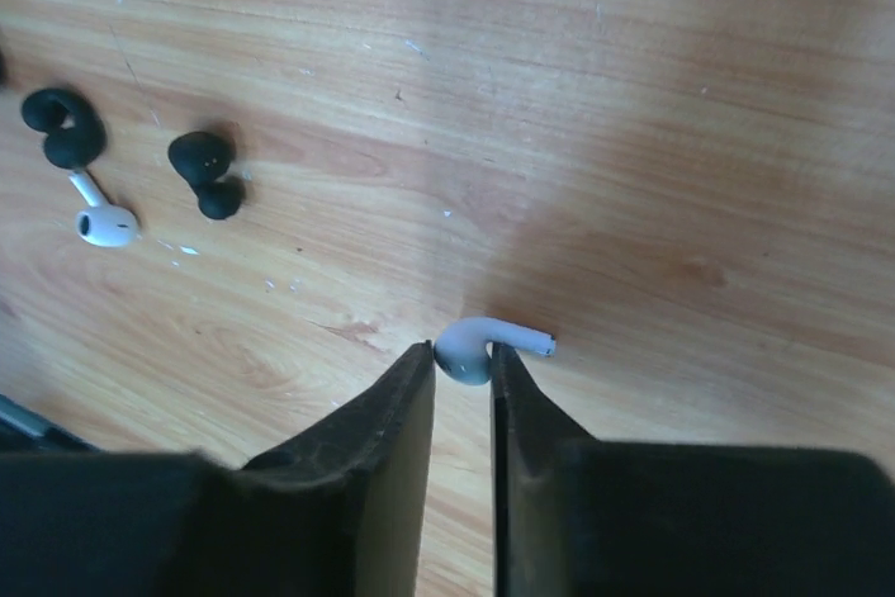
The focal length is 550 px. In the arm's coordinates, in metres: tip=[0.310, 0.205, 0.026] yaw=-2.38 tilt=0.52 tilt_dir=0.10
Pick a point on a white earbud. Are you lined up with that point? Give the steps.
White earbud: pixel (108, 226)
Spot straight below the gripper: (455, 355)
Gap right in the image ~ -0.142 m
Gap up in the image ~ 0.011 m
Image right, in the arm's axes = (cos(yaw), sin(yaw)) = (cos(-2.38), sin(-2.38)) = (-0.724, -0.690)
Image up, in the arm's axes = (-sin(yaw), cos(yaw)) = (0.690, -0.724)
Move = gap right * image right + gap up * image up = -0.142 * (-0.724, -0.690) + 0.011 * (0.690, -0.724) = (0.110, 0.090) m
New position = tip + move = (0.310, 0.205) + (0.110, 0.090) = (0.420, 0.295) m
Length of the move = sqrt(0.110**2 + 0.090**2) = 0.142 m
Lined up (within 0.02 m)? 0.142 >= 0.02, so no
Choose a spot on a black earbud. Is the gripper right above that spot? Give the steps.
Black earbud: pixel (200, 152)
Spot straight below the gripper: (455, 355)
Gap right in the image ~ -0.080 m
Gap up in the image ~ 0.047 m
Image right, in the arm's axes = (cos(yaw), sin(yaw)) = (cos(-2.38), sin(-2.38)) = (-0.724, -0.690)
Image up, in the arm's axes = (-sin(yaw), cos(yaw)) = (0.690, -0.724)
Move = gap right * image right + gap up * image up = -0.080 * (-0.724, -0.690) + 0.047 * (0.690, -0.724) = (0.090, 0.021) m
New position = tip + move = (0.310, 0.205) + (0.090, 0.021) = (0.400, 0.226) m
Length of the move = sqrt(0.090**2 + 0.021**2) = 0.092 m
Lined up (within 0.02 m)? 0.092 >= 0.02, so no
